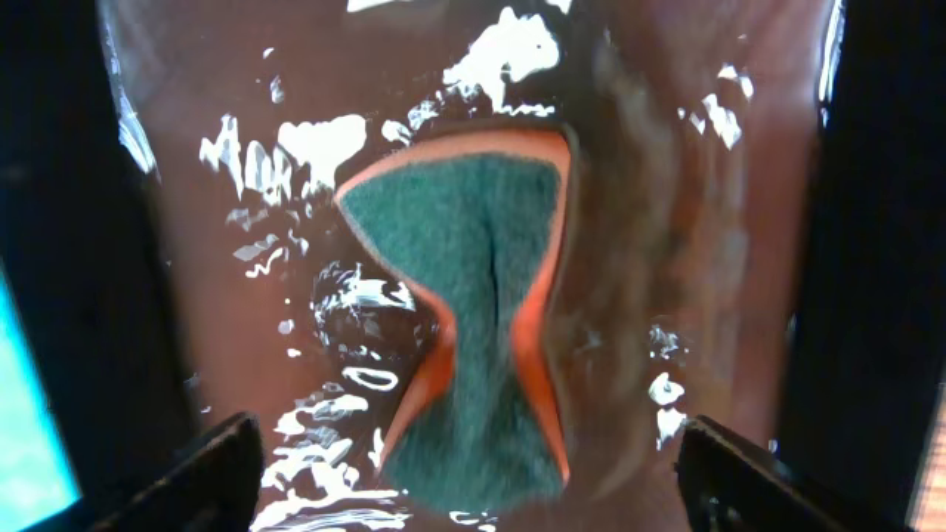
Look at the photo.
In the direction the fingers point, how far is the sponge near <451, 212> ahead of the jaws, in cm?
1.8 cm

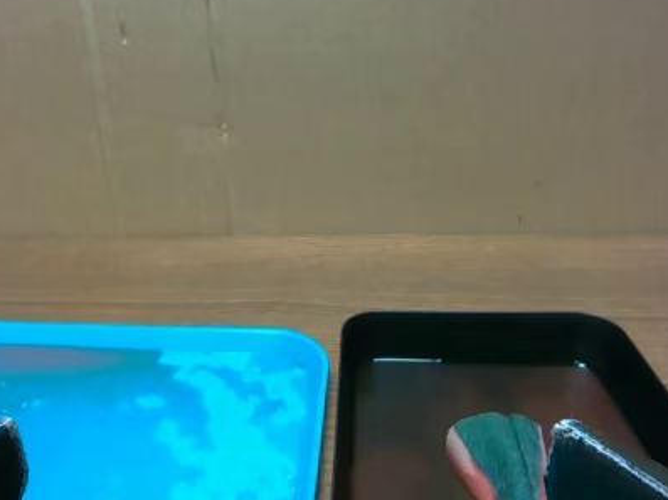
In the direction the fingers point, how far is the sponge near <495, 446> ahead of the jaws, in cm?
15.7 cm

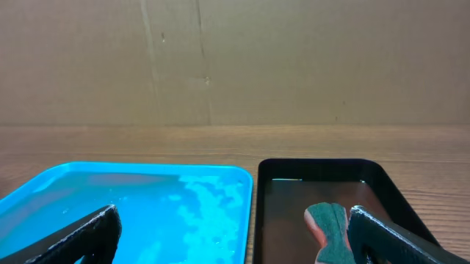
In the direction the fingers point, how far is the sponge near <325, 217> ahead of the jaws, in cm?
15.7 cm

